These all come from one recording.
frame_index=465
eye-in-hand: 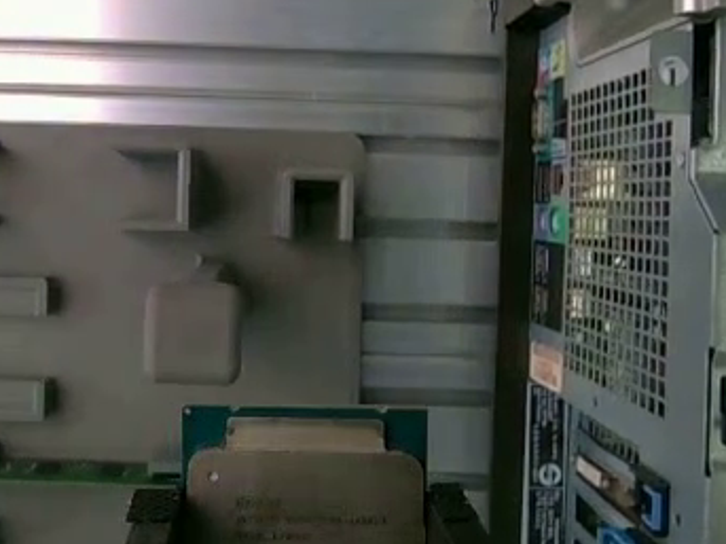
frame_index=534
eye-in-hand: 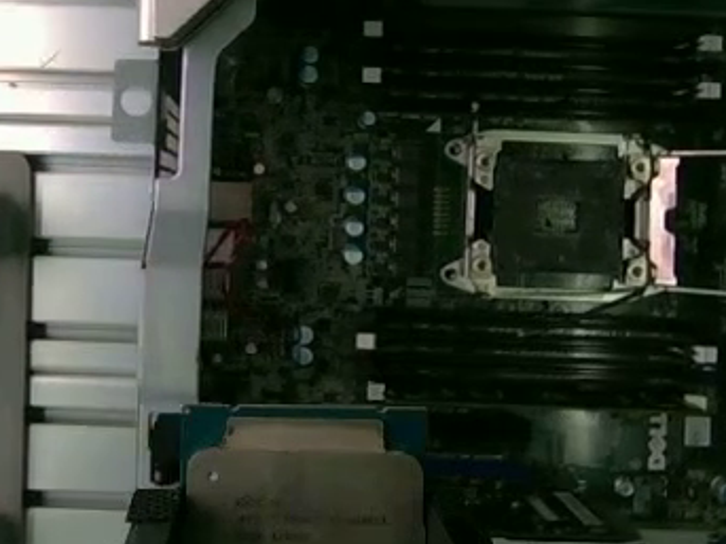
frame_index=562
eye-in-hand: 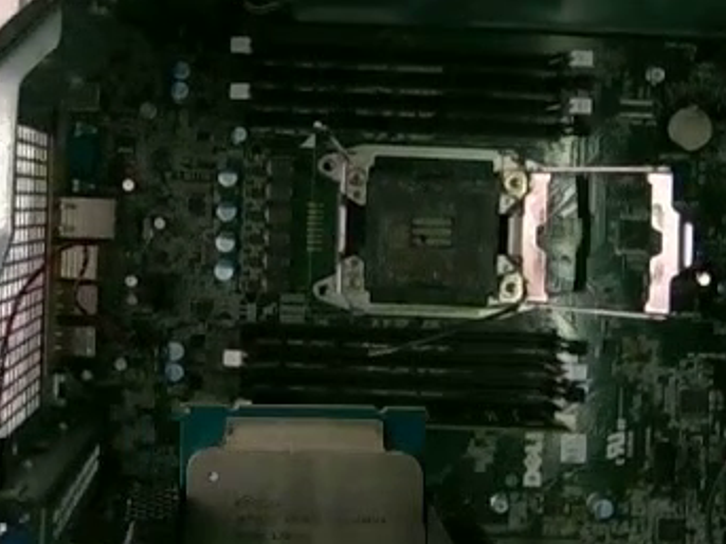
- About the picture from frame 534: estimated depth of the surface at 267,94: 368 mm.
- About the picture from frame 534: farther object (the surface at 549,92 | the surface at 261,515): The surface at 549,92.
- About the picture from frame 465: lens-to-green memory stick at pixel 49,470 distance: 374 mm.
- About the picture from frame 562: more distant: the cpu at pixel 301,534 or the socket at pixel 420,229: The socket.
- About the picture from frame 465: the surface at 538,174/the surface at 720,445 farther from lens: The surface at 538,174.
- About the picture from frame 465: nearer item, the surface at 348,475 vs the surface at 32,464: The surface at 348,475.
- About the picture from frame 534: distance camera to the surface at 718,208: 400 mm.
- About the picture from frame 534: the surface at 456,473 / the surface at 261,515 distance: 239 mm.
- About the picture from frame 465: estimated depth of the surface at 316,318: 397 mm.
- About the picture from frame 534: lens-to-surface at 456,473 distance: 381 mm.
